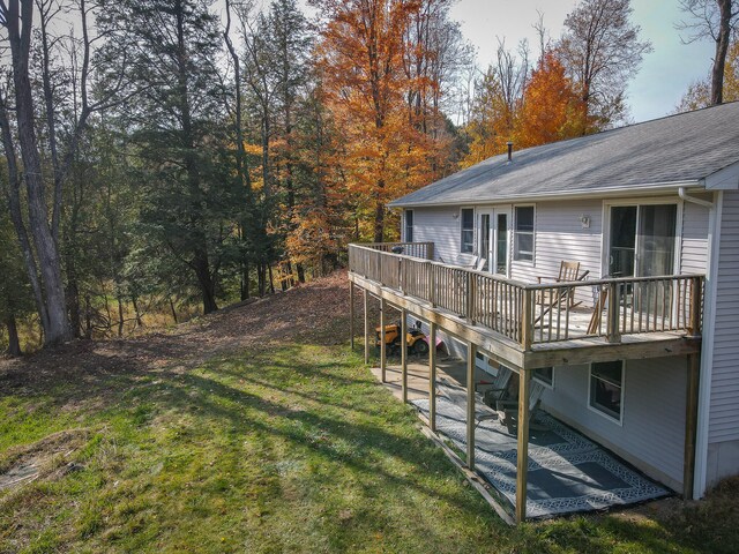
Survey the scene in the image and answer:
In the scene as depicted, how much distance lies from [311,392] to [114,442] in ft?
14.1

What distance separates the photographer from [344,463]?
322 inches

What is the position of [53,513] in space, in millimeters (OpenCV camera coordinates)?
(-4644, 3472, 6867)

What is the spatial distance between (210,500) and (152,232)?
683 inches

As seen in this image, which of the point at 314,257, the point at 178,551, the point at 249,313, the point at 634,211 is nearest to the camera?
the point at 178,551

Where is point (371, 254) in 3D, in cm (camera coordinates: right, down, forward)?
(5, -62, 1289)

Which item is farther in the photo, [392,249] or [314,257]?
[314,257]

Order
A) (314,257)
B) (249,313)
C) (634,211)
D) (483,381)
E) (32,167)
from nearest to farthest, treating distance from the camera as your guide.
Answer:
(634,211)
(483,381)
(32,167)
(249,313)
(314,257)

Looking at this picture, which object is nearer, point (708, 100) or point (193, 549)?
point (193, 549)

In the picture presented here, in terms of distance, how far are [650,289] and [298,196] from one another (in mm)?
23672

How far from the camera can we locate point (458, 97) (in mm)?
37156

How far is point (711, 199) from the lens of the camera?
6.48 m

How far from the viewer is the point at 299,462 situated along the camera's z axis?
8.27 meters

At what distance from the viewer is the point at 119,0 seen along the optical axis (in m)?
20.8

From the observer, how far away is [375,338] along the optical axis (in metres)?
15.0

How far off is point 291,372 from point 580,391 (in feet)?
24.4

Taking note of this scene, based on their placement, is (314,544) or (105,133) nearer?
(314,544)

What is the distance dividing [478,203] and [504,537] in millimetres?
8309

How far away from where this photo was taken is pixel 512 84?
1356 inches

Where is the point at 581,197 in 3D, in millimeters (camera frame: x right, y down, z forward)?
(3952, -1475, 8711)

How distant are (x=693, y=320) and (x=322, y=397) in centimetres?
764

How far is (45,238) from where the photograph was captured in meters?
16.0

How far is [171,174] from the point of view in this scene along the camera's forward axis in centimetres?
2253
